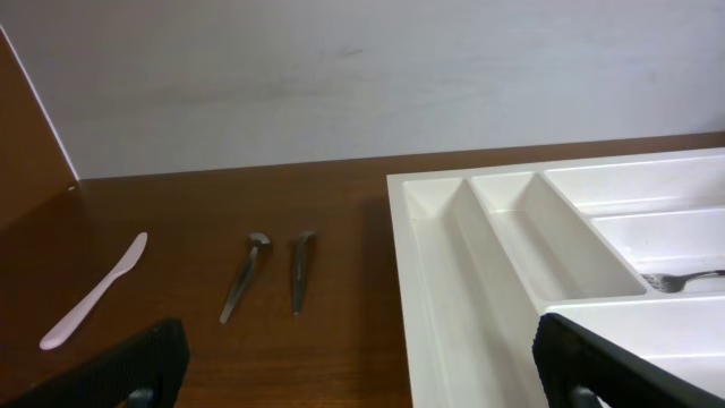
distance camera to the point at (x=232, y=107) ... 60 cm
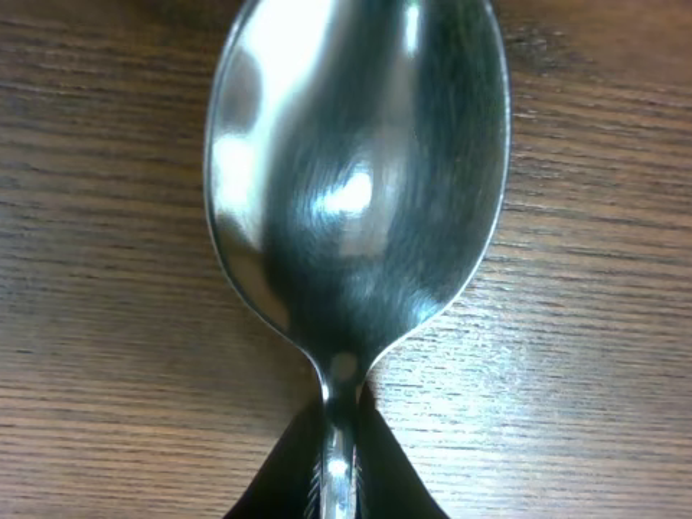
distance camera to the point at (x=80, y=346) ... 9 cm
